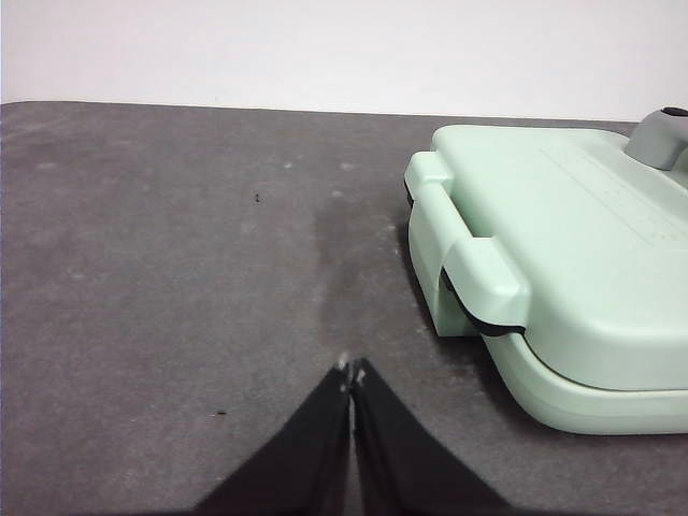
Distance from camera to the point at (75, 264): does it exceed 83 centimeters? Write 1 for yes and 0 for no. 0
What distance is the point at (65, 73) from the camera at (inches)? About 25.2 inches.
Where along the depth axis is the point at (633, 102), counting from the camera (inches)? That's 29.2 inches.
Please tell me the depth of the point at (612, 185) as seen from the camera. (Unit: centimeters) It's about 30.7 centimeters away.
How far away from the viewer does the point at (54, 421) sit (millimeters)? It's about 241 millimeters away.
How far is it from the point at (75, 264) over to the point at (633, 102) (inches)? 30.5 inches
